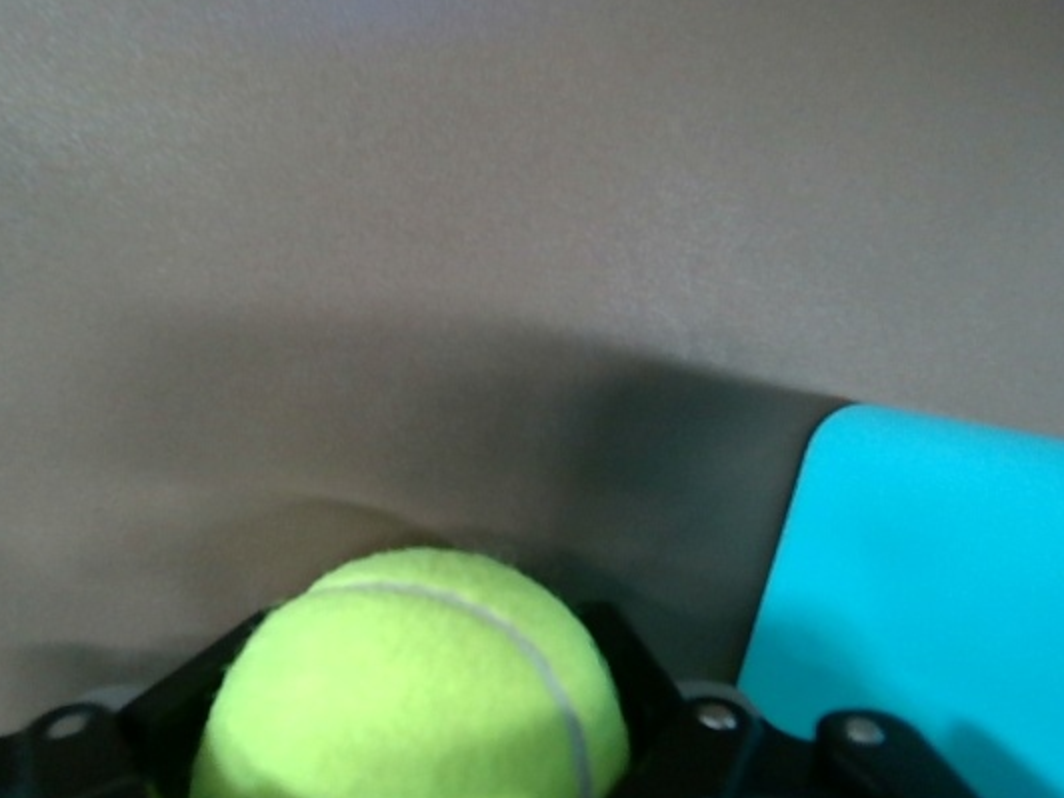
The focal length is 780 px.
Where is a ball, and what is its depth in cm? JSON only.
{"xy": [413, 687], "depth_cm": 10.4}
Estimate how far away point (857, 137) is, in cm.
16.3
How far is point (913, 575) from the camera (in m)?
0.128
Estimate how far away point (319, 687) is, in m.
0.105
